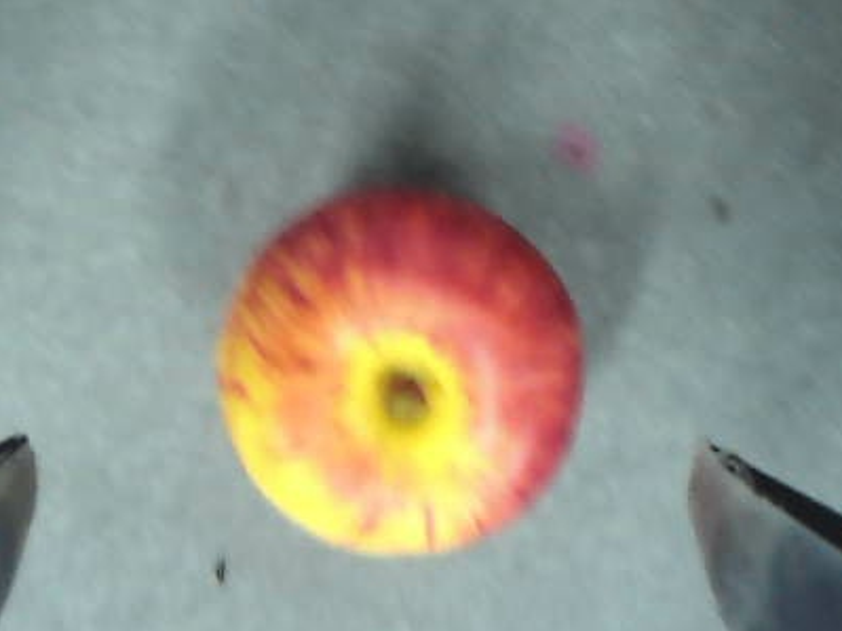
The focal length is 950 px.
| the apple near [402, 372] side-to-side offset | 0.3 centimeters right |
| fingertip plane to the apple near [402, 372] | 3.8 centimeters |
